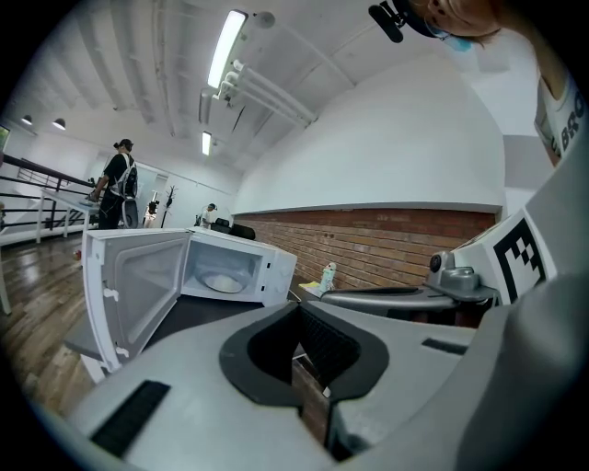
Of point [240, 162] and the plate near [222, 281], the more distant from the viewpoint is point [240, 162].
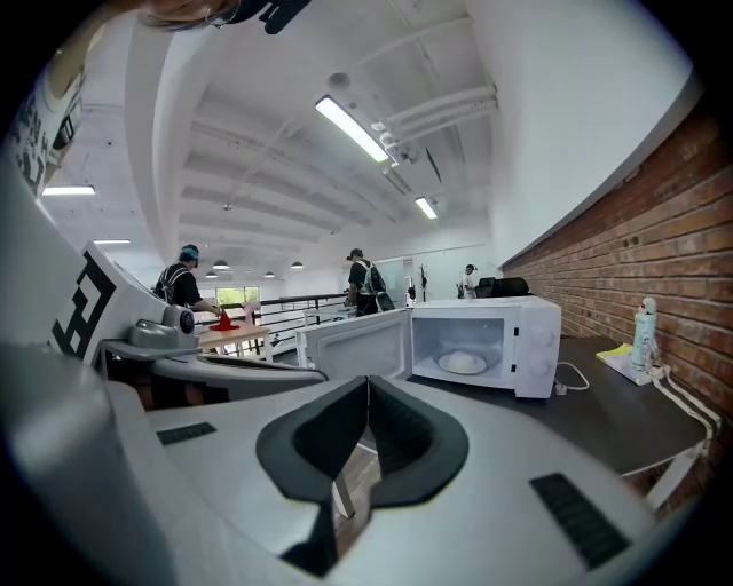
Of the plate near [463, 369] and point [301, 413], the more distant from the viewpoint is the plate near [463, 369].
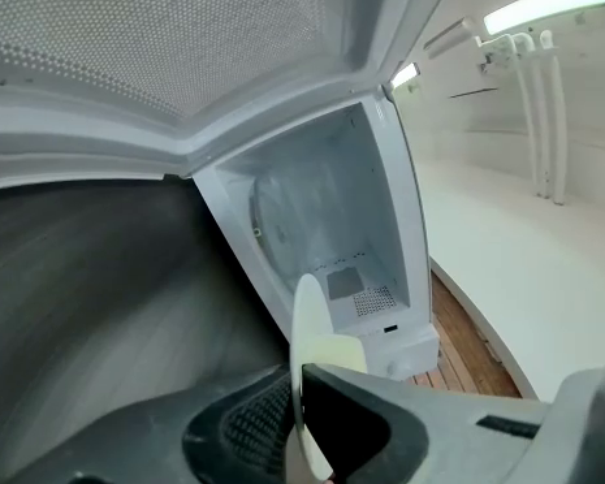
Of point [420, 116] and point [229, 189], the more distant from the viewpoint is point [420, 116].
